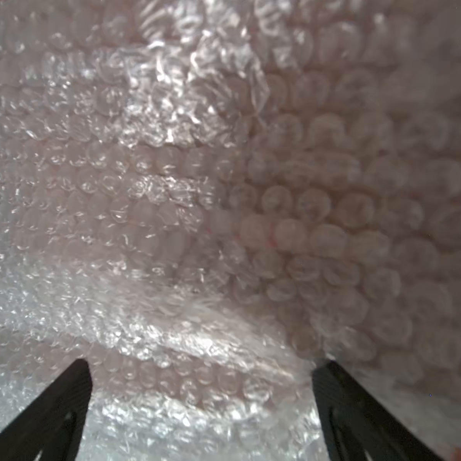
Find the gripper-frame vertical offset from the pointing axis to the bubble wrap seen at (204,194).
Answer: up: 5.7 centimeters
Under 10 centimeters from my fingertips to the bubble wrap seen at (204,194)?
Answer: yes
